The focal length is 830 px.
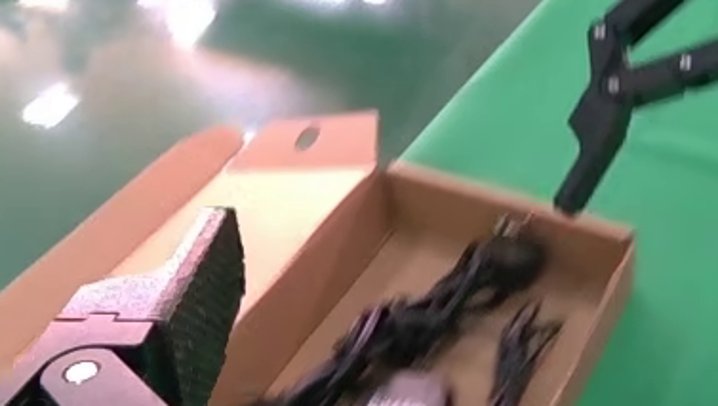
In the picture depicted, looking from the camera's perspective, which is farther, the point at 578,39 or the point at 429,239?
the point at 578,39

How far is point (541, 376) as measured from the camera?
0.465m

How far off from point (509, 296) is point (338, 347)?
113mm

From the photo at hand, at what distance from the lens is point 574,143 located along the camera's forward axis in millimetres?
606

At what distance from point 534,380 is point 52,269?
34.2cm

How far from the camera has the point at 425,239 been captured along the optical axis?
562mm

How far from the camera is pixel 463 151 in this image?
0.628 metres

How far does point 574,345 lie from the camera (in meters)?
0.473

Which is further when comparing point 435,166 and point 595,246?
point 435,166

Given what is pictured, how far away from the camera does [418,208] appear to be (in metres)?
0.558

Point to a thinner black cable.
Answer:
(505, 393)

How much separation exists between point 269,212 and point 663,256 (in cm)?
26.7

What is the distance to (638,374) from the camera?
454 mm

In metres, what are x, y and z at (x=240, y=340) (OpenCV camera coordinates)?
(-0.065, 0.078, 0.482)

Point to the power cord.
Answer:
(400, 326)

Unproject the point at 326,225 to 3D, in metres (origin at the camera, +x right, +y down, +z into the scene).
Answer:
(-0.019, 0.014, 0.531)

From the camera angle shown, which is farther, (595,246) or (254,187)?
(254,187)

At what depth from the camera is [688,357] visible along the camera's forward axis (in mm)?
456

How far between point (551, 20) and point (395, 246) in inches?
11.94
